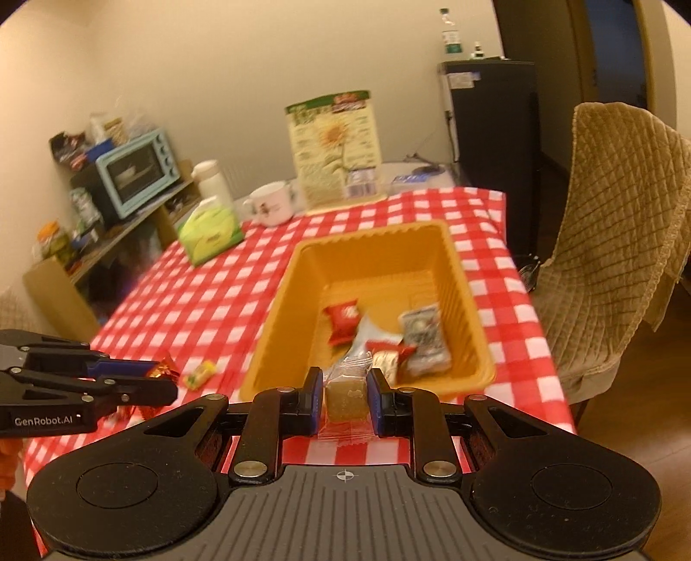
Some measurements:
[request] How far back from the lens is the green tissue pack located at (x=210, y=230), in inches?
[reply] Around 25.4 inches.
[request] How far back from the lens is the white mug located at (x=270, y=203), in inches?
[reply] Around 26.8 inches.
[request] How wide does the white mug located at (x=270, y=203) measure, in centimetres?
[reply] Around 10.8 centimetres.
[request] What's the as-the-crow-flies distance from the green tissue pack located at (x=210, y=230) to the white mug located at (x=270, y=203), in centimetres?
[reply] Around 14.5 centimetres.
